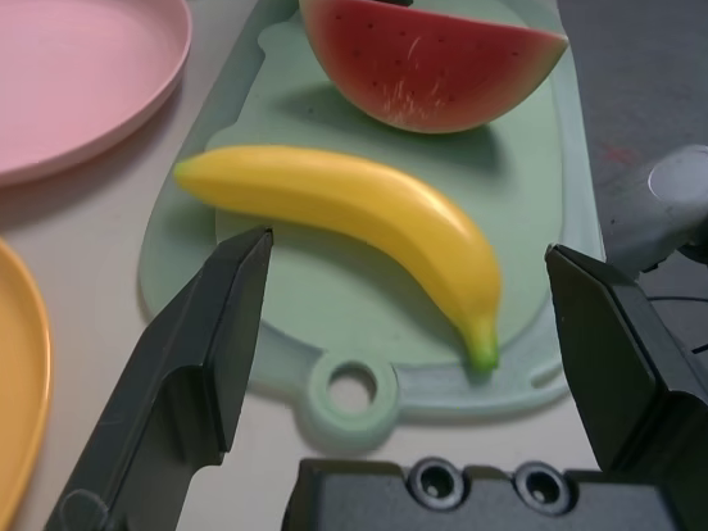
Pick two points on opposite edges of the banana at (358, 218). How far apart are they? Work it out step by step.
Real size ≈ 14.1 cm
Edges: (238, 146), (499, 304)
Size in the image = √((499 - 238)² + (304 - 146)²) = 305 px
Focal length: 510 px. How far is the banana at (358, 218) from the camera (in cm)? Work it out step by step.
Distance = focal length × real size / size in the image = 510 × 14.1 / 305 = 23.6 cm
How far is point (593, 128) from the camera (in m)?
1.475
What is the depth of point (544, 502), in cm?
6.0
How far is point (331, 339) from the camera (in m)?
0.224
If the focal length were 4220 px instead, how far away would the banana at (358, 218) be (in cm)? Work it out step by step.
Distance = focal length × real size / size in the image = 4220 × 14.1 / 305 = 195.1 cm
